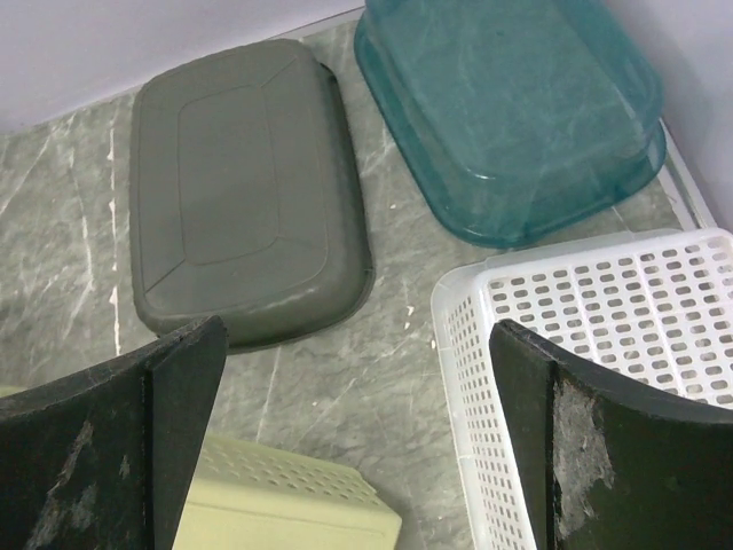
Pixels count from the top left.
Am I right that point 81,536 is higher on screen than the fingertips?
No.
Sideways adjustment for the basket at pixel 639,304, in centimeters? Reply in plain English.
Laterally, the basket at pixel 639,304 lies away from the gripper tips by 19.2 centimeters right.
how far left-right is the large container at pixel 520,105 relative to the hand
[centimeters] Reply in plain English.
The TCP must translate sideways to align with the large container at pixel 520,105, by 16.3 centimeters right.
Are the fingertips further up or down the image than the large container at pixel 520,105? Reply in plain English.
The fingertips are further down in the image.
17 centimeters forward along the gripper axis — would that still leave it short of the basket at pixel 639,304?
No.
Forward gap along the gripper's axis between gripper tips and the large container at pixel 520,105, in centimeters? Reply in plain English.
The forward distance from the fingertips along the approach axis to the large container at pixel 520,105 is 37.6 centimeters.
